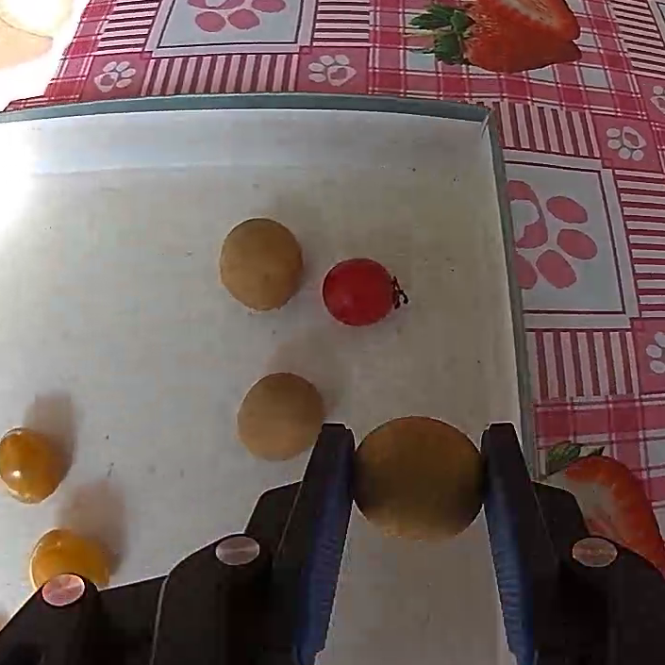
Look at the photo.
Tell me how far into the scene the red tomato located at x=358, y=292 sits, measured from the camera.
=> 17.7 cm
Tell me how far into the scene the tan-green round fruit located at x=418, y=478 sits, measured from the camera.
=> 10.6 cm
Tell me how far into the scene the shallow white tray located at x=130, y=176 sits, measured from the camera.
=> 20.1 cm
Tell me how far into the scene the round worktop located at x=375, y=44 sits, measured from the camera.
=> 24.0 cm
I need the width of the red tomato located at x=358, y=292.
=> 2.3 cm
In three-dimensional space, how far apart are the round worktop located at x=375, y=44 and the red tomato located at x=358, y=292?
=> 12.6 cm
